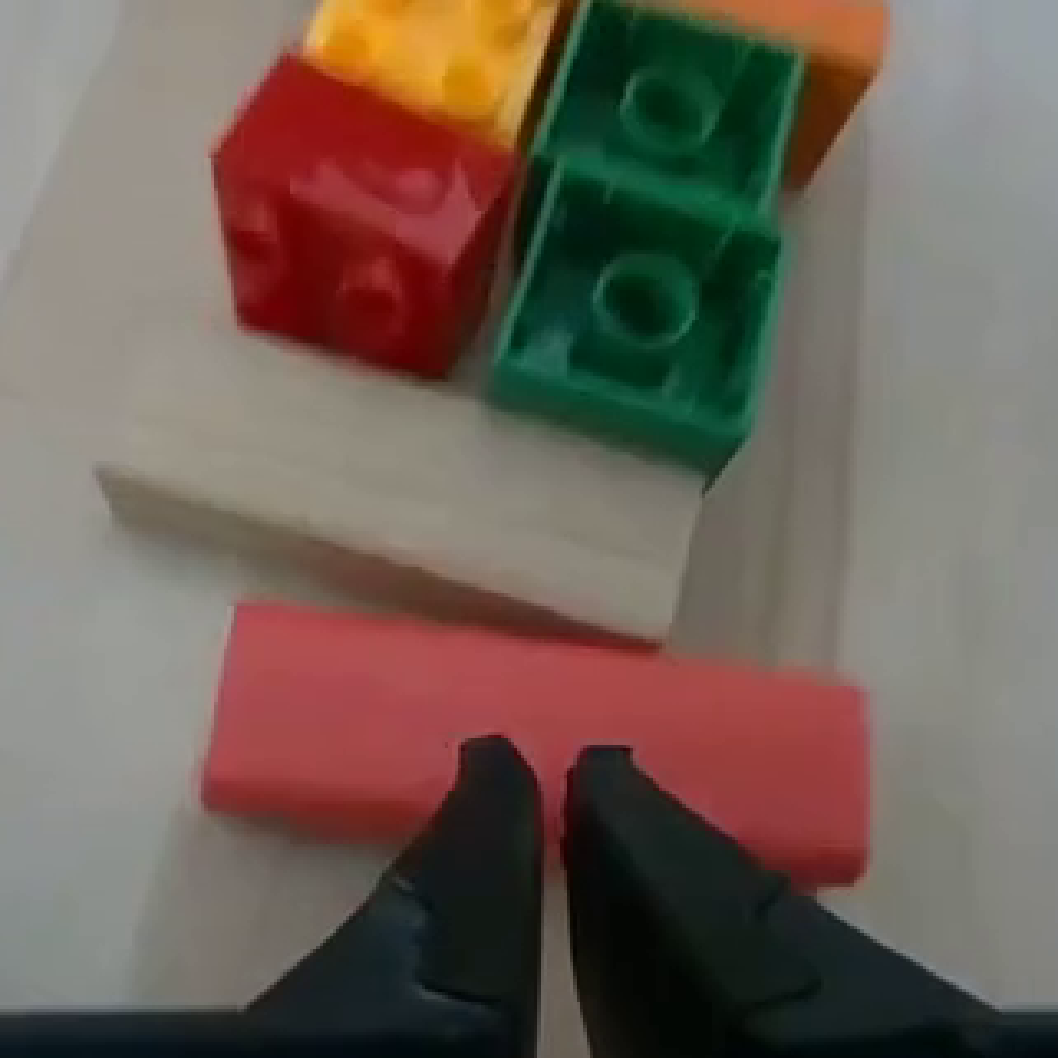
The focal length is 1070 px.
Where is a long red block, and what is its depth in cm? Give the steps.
Location: (357, 693)
Edge pixels: (215, 709), (869, 787)
Size in pixels = sqrt((869 - 215)^2 + (787 - 709)^2) = 659 px
Physical size ≈ 7.5 cm
Depth = focal length * physical size / size in pixels = 1070 * 7.5 / 659 = 12.2 cm
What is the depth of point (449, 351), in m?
0.135
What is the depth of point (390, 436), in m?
0.133
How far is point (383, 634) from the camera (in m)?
0.123
